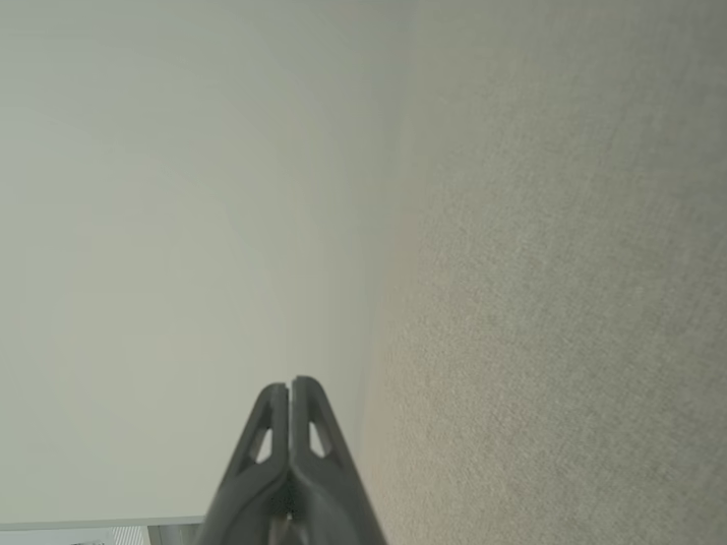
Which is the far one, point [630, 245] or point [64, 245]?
Point [64, 245]

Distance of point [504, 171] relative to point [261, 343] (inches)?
25.6 in

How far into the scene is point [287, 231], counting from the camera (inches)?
30.2 in

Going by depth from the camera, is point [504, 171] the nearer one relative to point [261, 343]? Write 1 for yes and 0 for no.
1

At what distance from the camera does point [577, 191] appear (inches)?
7.9 in

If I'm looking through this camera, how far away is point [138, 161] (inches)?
26.9 in

